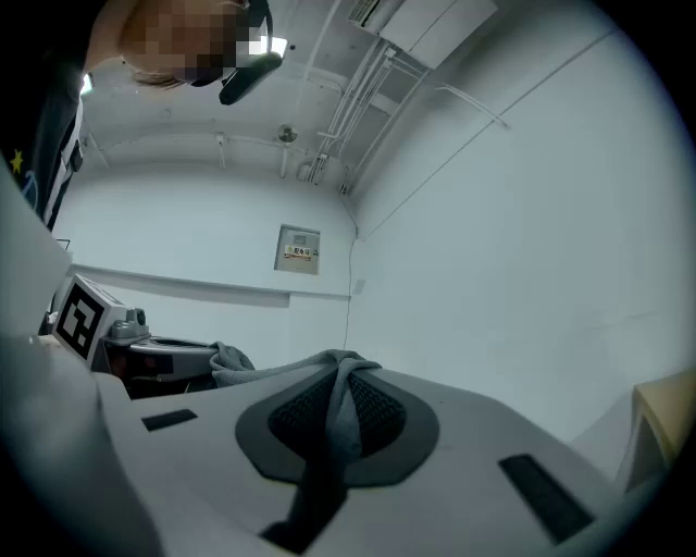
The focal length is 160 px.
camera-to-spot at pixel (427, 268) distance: 1.1 m.
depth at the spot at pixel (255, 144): 1.5 m.
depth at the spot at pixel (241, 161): 1.7 m.
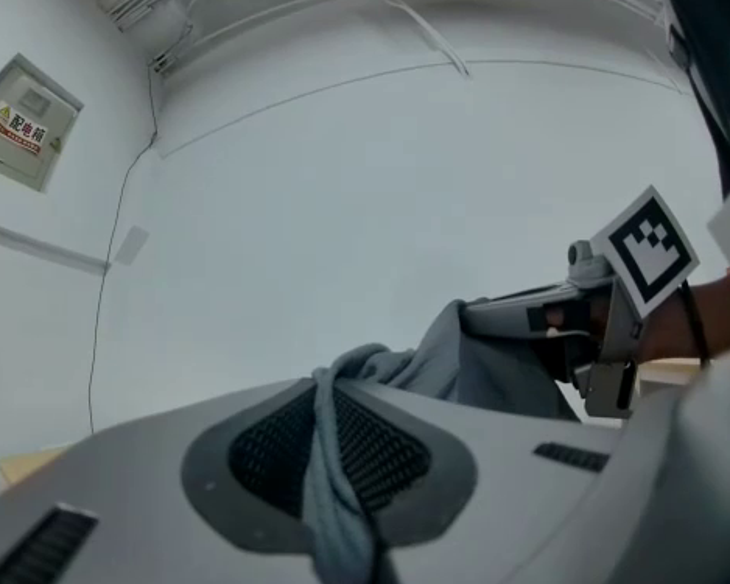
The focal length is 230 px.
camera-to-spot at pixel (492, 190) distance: 0.8 m.
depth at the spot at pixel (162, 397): 0.7 m.
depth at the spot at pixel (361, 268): 0.7 m.
